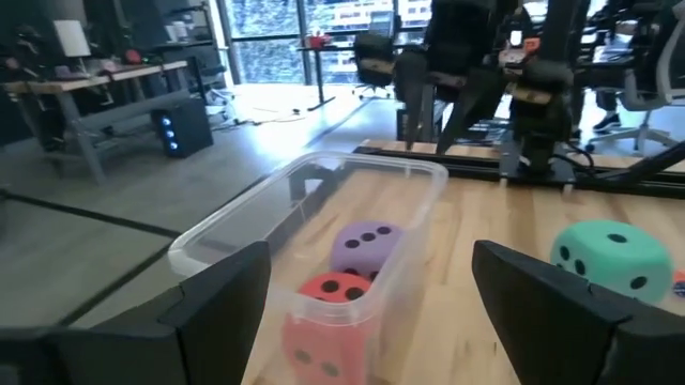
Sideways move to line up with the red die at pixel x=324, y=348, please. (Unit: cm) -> 2.5 centimetres to the left.
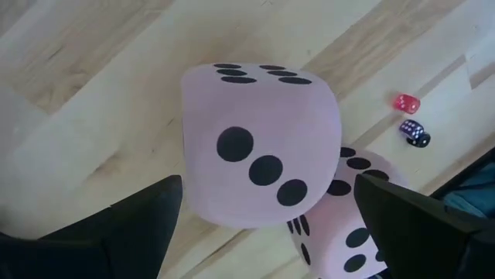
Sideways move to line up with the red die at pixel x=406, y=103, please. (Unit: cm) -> 12.7 centimetres to the right.
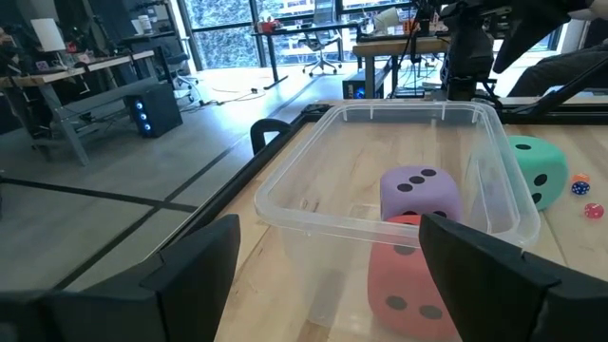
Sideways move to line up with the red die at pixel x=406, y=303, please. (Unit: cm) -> 6.7 centimetres to the right.
